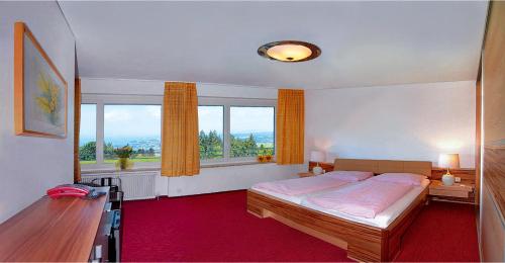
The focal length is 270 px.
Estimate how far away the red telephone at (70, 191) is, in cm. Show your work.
Edges: (46, 191), (94, 190)
Real span parallel to the image plane ≈ 30.2 cm
Span in the image = √((94 − 46)² + (191 − 190)²) = 48 px
Depth = focal length × real span ÷ span in the image = 270 × 30.2 ÷ 48 = 169.9 cm
